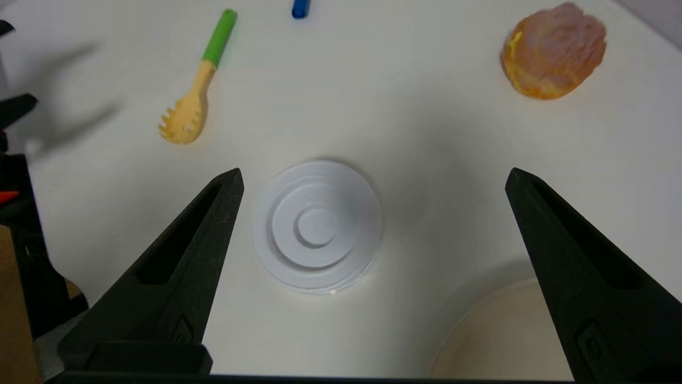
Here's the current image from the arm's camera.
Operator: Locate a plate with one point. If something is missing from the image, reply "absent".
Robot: (x=505, y=342)
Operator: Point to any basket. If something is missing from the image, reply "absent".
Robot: absent
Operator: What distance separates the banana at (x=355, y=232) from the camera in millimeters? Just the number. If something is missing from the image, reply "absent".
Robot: absent
